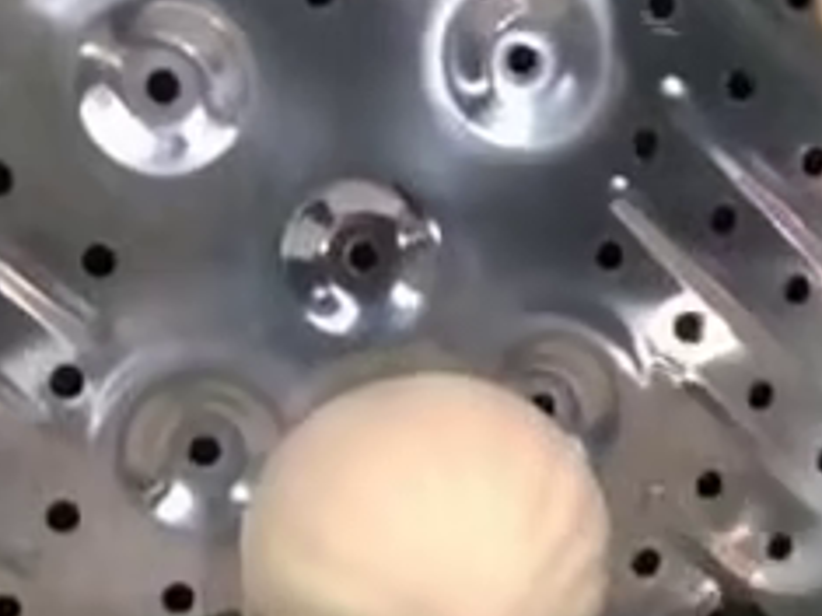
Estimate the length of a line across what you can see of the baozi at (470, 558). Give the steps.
True size ~ 6.9 cm
Opposite edges: (243, 558), (610, 558)
Apparent size = 610 - 243 = 367 px
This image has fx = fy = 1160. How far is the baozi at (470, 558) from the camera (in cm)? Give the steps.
Depth = focal length * true size / apparent size = 1160 * 6.9 / 367 = 21.8 cm
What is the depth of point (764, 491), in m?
0.249
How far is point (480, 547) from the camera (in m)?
0.205
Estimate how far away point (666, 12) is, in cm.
23.4
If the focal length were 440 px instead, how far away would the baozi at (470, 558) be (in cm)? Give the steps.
Depth = focal length * true size / apparent size = 440 * 6.9 / 367 = 8.3 cm
